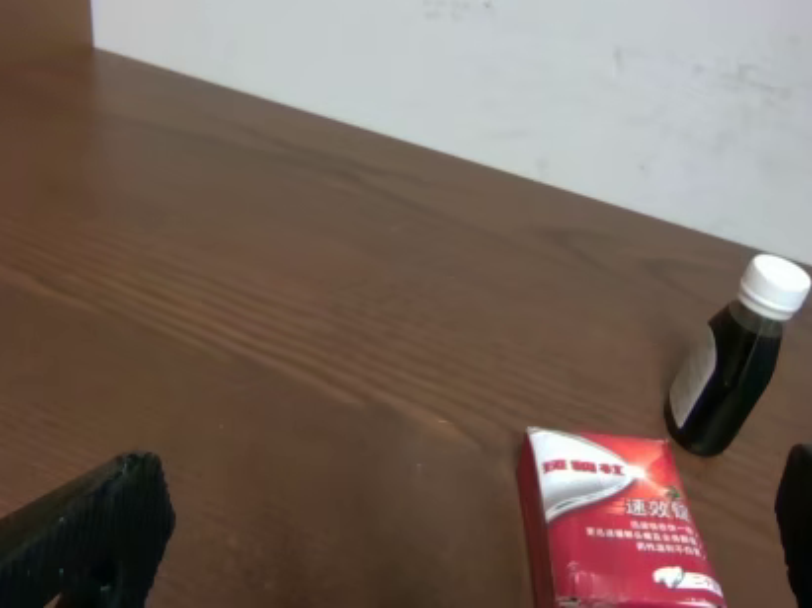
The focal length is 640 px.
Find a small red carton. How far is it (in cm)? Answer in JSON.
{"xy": [619, 555], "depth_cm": 24.4}
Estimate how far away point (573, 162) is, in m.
0.60
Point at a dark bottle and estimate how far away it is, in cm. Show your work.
Pixel: (728, 368)
Endpoints: (680, 445), (793, 265)
Size in the image = sqrt((793 - 680)**2 + (445 - 265)**2) = 213 px
Physical size ~ 11.6 cm
Depth = focal length * physical size / size in the image = 640 * 11.6 / 213 = 34.9 cm
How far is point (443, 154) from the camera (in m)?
0.63
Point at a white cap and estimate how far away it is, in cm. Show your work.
Pixel: (777, 281)
Endpoints: (745, 273), (803, 302)
Size in the image = sqrt((803 - 745)**2 + (302 - 273)**2) = 65 px
Physical size ~ 3.0 cm
Depth = focal length * physical size / size in the image = 640 * 3.0 / 65 = 29.5 cm
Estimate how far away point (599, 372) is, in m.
0.40
